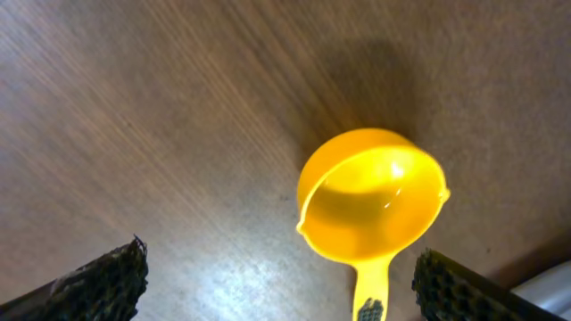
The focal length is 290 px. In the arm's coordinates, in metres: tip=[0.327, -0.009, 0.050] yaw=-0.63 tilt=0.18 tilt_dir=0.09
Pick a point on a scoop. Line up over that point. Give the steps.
Scoop: pixel (370, 209)
Where the gripper would land: (269, 186)
Offset right in the image ≈ 0.053 m
Offset up in the image ≈ -0.012 m
Image right, in the arm's axes = (cos(yaw), sin(yaw)) = (cos(-0.63), sin(-0.63)) = (0.808, -0.589)
Image up, in the arm's axes = (-sin(yaw), cos(yaw)) = (0.589, 0.808)
Move = offset right × image right + offset up × image up = 0.053 × (0.808, -0.589) + (-0.012) × (0.589, 0.808) = (0.036, -0.041) m
Target = tip + move = (0.327, -0.009) + (0.036, -0.041) = (0.363, -0.050) m
Distance to move = √(0.036² + (-0.041)²) = 0.055 m
Lined up before the move (within 0.02 m)? 0.055 ≥ 0.02, so no
